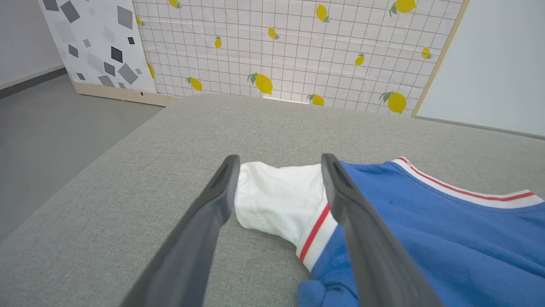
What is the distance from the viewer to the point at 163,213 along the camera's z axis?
215 mm

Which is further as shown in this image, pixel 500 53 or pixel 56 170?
pixel 500 53

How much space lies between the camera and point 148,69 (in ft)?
3.134

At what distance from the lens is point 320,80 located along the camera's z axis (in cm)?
84.7

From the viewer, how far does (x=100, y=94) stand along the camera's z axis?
3.611 ft

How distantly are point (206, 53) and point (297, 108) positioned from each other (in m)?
0.644

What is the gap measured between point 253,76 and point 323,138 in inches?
25.64

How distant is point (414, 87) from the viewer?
793mm

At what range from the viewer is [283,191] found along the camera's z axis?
19.6cm

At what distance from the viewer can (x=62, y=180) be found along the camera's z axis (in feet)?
2.183

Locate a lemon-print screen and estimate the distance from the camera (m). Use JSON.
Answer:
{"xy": [276, 51], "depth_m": 0.813}

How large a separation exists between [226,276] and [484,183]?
33.6 centimetres

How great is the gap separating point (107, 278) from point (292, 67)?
82.5 cm

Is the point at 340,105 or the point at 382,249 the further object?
the point at 340,105

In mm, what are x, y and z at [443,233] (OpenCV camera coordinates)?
(164, 83, 193)

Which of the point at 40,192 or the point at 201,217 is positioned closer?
the point at 201,217

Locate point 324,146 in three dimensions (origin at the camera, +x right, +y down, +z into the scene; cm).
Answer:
(7.8, 0.1, 30.7)

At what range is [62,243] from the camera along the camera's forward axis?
0.188 metres
